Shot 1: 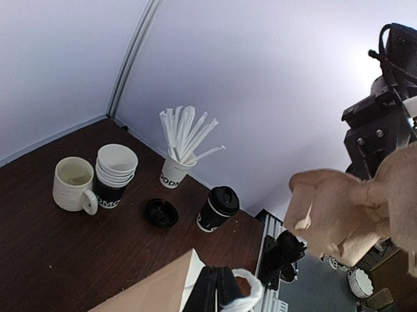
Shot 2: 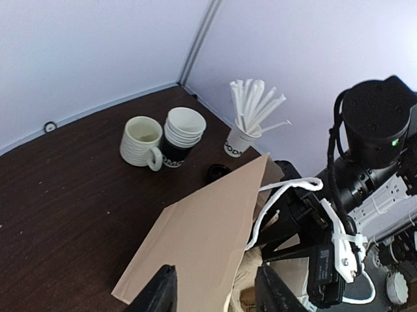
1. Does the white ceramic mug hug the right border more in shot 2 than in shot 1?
Yes
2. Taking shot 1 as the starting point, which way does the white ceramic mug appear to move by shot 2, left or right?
Right
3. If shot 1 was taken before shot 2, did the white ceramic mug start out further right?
No
